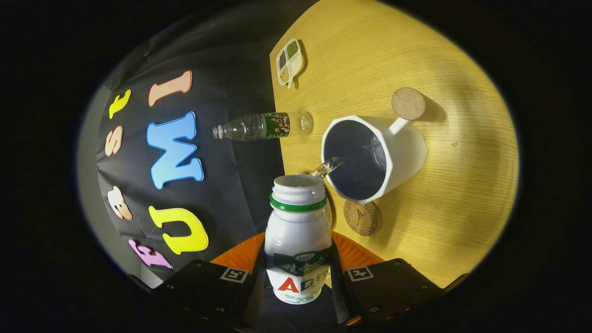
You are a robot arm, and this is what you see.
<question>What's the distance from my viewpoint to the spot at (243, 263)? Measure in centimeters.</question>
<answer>7.9 centimeters</answer>
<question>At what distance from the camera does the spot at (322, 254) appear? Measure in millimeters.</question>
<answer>96 millimeters</answer>
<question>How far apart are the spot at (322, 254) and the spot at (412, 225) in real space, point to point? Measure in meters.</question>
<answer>0.144 meters</answer>
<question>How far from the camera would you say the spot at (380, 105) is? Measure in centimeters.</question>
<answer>16.7 centimeters</answer>
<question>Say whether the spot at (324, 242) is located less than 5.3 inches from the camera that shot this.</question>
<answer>yes</answer>
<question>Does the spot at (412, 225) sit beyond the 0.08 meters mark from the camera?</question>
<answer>yes</answer>
